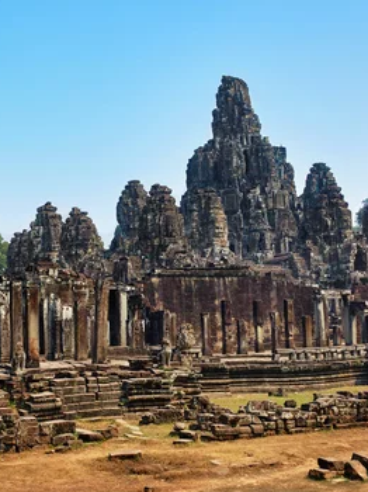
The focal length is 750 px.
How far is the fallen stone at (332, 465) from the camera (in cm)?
1058.6
